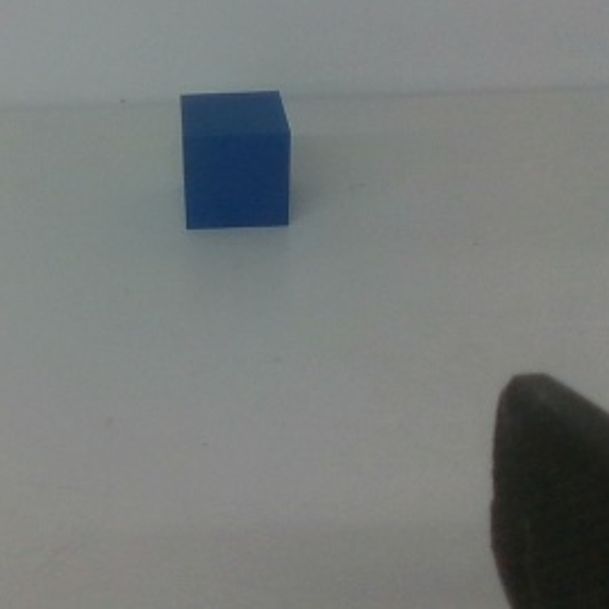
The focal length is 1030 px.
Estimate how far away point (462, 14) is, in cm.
60.9
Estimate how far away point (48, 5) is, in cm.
62.1
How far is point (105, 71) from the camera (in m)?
0.639
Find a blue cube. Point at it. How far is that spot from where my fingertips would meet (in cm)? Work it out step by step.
Where the fingertips would meet: pixel (200, 452), depth: about 11.9 cm
Blue cube: pixel (235, 123), depth: about 49.1 cm
Forward = object depth - fingertip depth = 49.1 - 11.9 = 37.2 cm
Right of the fingertips: about 2.8 cm
Down from the fingertips: about -6.8 cm
Distance = sqrt(forward^2 + right^2 + down^2) = sqrt(37.2^2 + 2.8^2 + (-6.8)^2) = 37.9 cm
